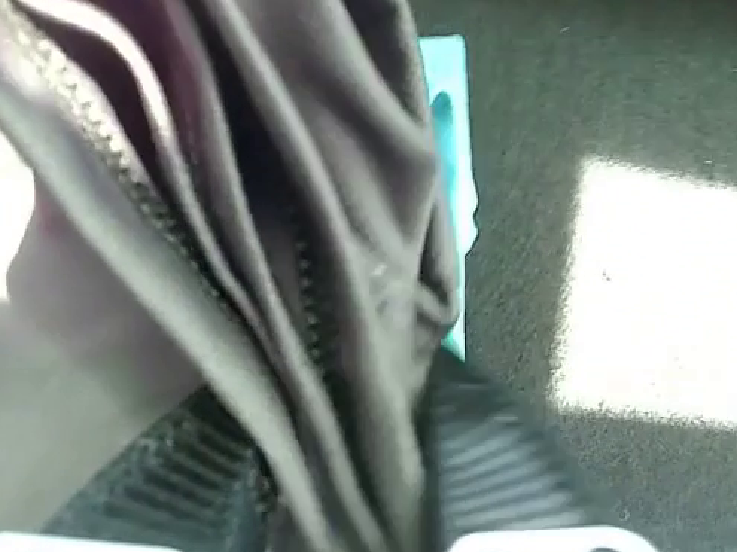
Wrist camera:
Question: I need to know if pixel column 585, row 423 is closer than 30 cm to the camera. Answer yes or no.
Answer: Yes.

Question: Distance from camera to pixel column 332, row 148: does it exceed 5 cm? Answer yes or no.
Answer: Yes.

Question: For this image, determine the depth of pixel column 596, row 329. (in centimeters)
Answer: 22.7 cm.

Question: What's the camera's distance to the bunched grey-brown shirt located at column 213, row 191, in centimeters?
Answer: 10.7 cm.

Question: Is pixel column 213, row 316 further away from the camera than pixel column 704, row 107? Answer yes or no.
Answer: No.

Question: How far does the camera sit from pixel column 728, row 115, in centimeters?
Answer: 24.4 cm.

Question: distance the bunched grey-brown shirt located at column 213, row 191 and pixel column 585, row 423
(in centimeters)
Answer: 16.4 cm.

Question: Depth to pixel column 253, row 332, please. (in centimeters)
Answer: 10.9 cm.

